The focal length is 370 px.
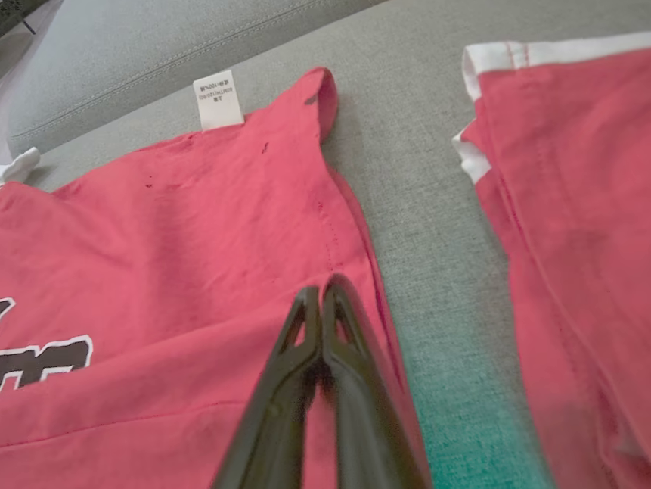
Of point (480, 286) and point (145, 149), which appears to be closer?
point (480, 286)

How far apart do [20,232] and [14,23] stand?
9.267 feet

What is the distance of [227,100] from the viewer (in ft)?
0.748

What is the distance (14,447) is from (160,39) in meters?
0.446

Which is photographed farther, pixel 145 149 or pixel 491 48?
pixel 145 149

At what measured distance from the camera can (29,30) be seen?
2.048 metres

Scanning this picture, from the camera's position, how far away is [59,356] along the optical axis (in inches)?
6.53

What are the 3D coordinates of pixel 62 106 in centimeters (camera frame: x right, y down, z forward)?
(-32.8, -17.2, 45.7)

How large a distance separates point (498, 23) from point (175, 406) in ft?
0.829

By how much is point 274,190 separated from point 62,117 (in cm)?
43.0

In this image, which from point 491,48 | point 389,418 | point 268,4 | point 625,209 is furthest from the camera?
point 268,4

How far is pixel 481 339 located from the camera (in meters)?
0.124

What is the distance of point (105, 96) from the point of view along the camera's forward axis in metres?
0.446

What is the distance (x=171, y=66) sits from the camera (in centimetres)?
43.3

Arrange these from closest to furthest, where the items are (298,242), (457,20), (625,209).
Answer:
(625,209) < (298,242) < (457,20)

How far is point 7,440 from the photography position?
141mm

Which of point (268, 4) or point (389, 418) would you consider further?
point (268, 4)

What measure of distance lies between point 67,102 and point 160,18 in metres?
0.155

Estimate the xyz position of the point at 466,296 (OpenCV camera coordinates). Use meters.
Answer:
(0.050, 0.019, 0.133)

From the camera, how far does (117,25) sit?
0.482 metres

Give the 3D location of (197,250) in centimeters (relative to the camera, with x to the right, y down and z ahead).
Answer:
(-6.2, 0.3, 17.9)

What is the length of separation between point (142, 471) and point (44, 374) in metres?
0.079

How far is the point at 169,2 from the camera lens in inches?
18.51
